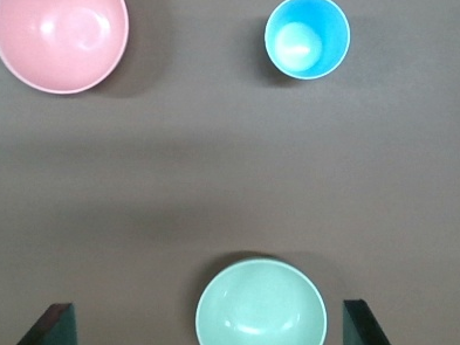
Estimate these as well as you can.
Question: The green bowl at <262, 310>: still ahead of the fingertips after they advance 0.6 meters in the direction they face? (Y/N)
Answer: N

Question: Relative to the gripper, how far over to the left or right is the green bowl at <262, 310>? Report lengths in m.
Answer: Around 0.039 meters to the right.

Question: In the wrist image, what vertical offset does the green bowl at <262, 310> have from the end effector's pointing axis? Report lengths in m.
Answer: Estimate: 0.169 meters down.

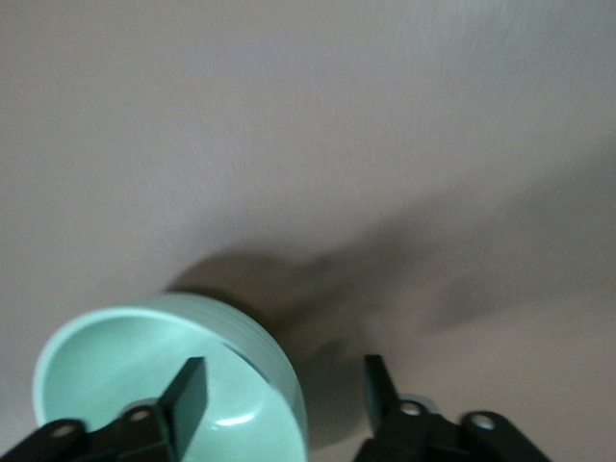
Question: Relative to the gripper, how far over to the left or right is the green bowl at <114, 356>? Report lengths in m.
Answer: Around 0.090 meters to the left.

